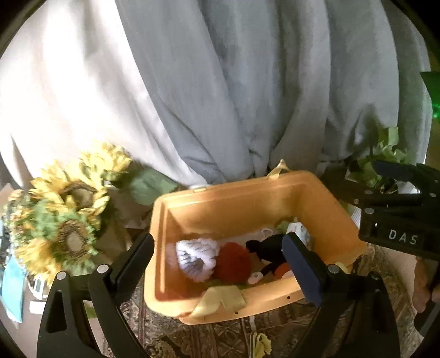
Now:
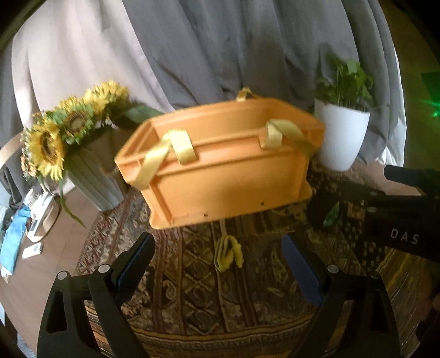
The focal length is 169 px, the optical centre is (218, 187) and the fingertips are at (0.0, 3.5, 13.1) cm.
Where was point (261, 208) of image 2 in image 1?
[287, 302]
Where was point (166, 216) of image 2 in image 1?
[196, 313]
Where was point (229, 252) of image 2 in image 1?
[260, 345]
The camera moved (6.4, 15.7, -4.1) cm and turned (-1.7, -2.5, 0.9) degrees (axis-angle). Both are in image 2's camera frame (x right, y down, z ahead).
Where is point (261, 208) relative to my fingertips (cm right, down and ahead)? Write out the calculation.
Same point in image 1: (287, 302)
Lens distortion: too large to triangulate
Depth ≈ 26.8 cm
Right of the camera ≈ 7.0 cm
Down from the camera ≈ 3.5 cm
Offset = (right, down, depth) - fingertips = (7.0, 3.5, 26.8) - (0.0, 3.5, 13.1) = (7.0, 0.0, 13.7) cm
Would the fingertips close on that exact spot? no
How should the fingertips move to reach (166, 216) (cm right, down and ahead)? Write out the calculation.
Same point in image 1: (196, 313)
Lens distortion: too large to triangulate
Depth ≈ 25.3 cm
Right of the camera ≈ -8.1 cm
Down from the camera ≈ 4.6 cm
Offset = (right, down, depth) - fingertips = (-8.1, 4.6, 25.3) - (0.0, 3.5, 13.1) = (-8.1, 1.1, 12.2) cm
Would the fingertips close on that exact spot? no
